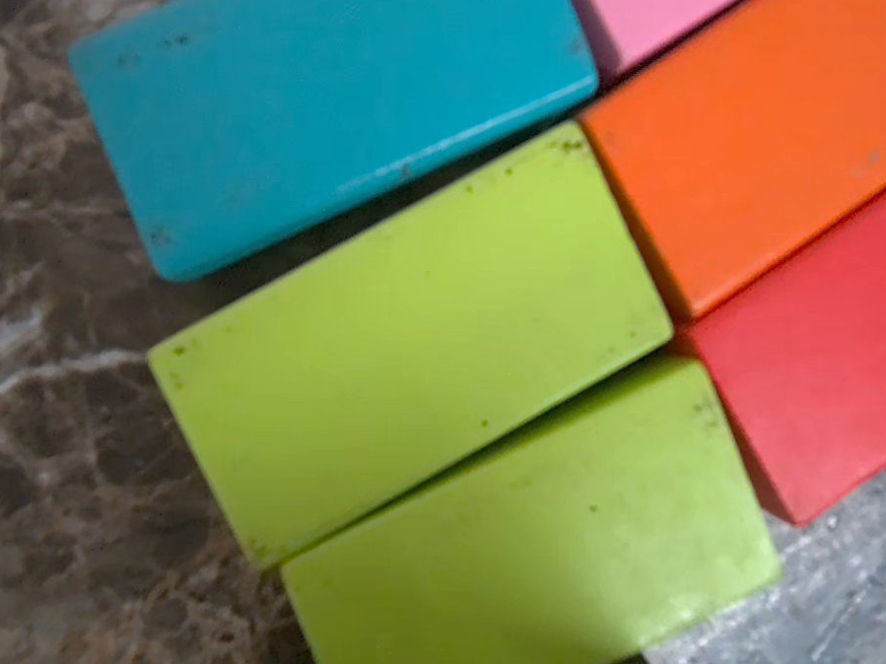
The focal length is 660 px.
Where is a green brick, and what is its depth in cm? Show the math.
Position in the image: (427, 337)
Edges: (199, 463), (627, 229)
Size in the image = √((627 − 199)² + (463 − 229)²) = 488 px
True size ≈ 6.0 cm
Depth = focal length × true size / size in the image = 660 × 6.0 / 488 = 8.1 cm
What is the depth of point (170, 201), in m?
0.080
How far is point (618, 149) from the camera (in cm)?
8.4
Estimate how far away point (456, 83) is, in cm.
8.3
